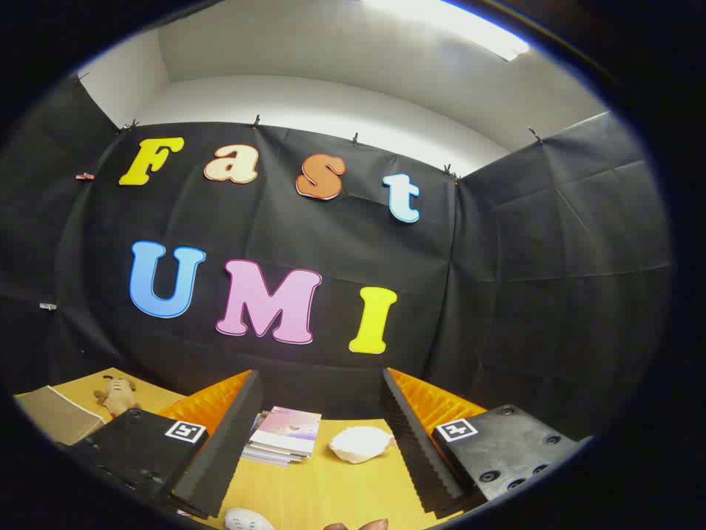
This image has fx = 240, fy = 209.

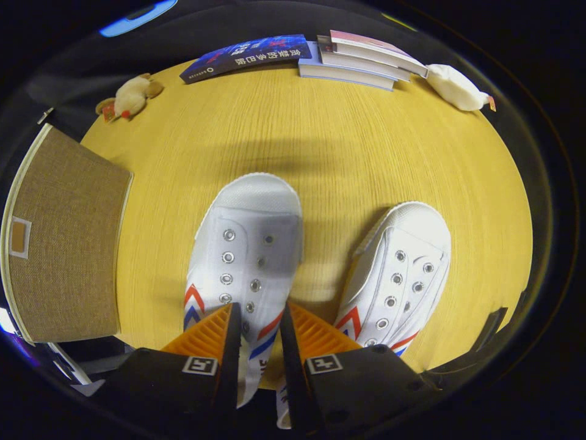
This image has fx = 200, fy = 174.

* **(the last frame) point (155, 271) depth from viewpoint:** 18.1 cm
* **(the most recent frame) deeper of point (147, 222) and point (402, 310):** Point (147, 222)
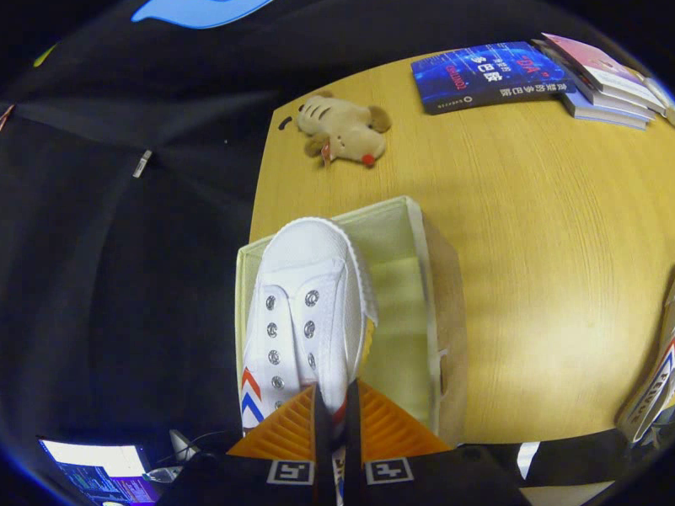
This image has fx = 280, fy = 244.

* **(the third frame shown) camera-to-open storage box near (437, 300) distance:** 17.1 cm
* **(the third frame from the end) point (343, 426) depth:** 62.7 cm
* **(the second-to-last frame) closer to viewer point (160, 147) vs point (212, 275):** Point (212, 275)
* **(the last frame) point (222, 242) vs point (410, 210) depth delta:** 64.8 cm
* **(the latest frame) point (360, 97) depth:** 49.7 cm
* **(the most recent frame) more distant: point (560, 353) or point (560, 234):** Point (560, 234)
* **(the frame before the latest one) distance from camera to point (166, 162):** 22.3 cm
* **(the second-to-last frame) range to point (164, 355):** 5.4 cm
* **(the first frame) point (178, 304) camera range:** 70.2 cm
